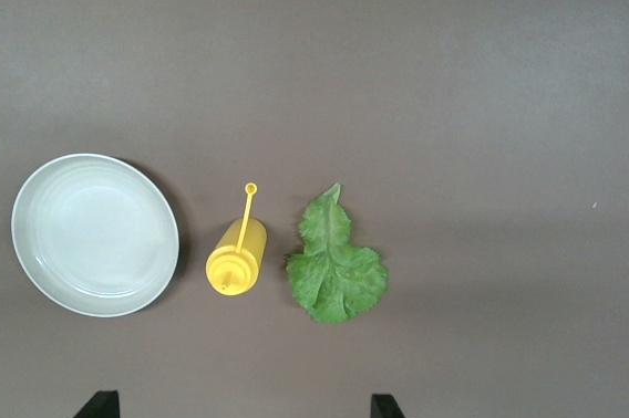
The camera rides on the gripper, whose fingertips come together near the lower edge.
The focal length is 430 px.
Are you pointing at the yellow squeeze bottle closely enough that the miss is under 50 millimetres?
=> yes
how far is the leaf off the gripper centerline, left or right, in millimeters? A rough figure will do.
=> right by 87 millimetres
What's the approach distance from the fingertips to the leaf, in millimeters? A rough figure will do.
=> 357 millimetres
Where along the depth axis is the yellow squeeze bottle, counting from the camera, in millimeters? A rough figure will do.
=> 375 millimetres
